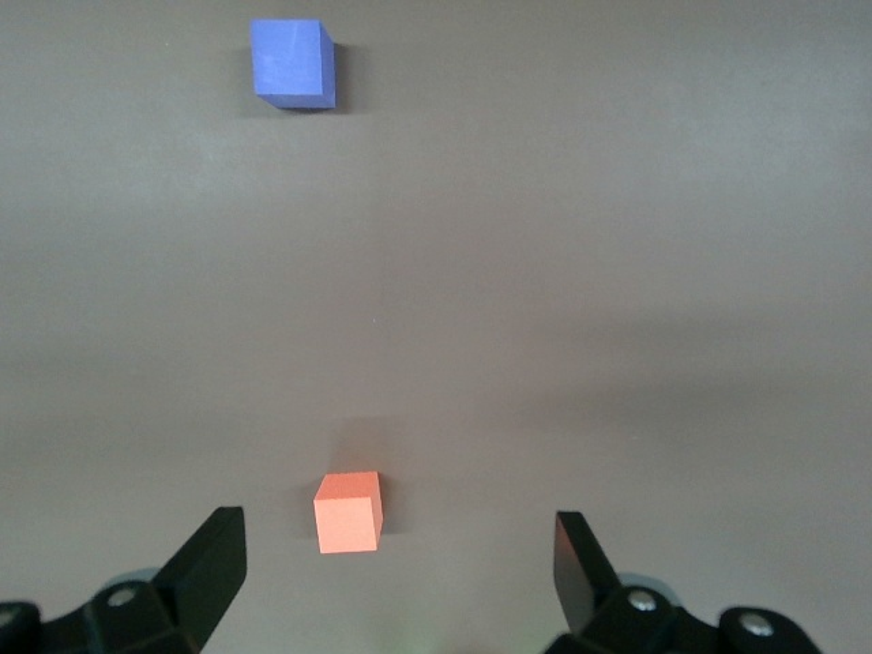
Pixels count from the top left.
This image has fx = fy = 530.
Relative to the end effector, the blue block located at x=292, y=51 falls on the left.
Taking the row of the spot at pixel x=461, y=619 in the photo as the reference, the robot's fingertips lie above it.
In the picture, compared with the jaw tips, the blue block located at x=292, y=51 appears higher.
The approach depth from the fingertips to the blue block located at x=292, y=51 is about 32cm.
